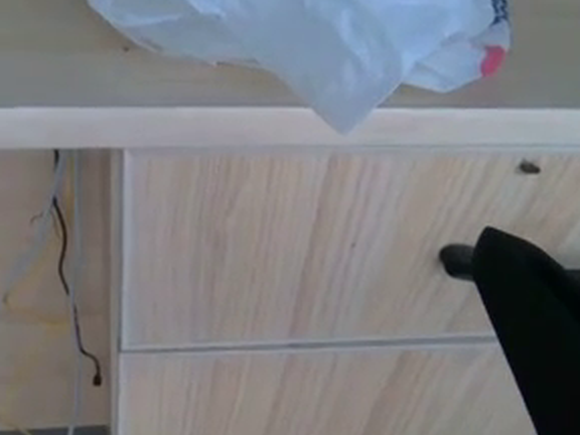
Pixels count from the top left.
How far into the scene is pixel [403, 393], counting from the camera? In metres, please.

Around 0.434 metres.

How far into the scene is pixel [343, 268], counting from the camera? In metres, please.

Around 0.351 metres.

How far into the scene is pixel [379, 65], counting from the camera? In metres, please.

Around 0.215 metres.

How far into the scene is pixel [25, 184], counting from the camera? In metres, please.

Around 0.812 metres.

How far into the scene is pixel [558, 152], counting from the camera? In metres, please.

Around 0.333 metres.

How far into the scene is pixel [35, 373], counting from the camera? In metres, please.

Around 1.037 metres.

